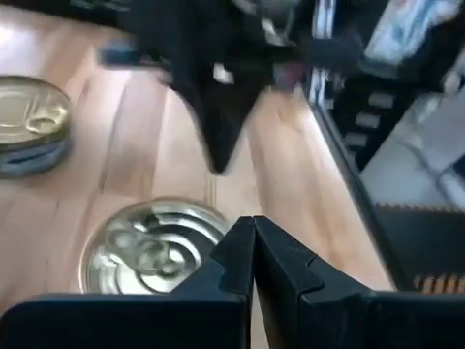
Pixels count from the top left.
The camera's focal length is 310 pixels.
Question: Does the gold-topped tin at [8, 111] lie left or right of the jaws?
Answer: left

Question: Forward distance along the gripper's axis, fingertips to the gold-topped tin at [8, 111]?
Answer: 0.13 metres

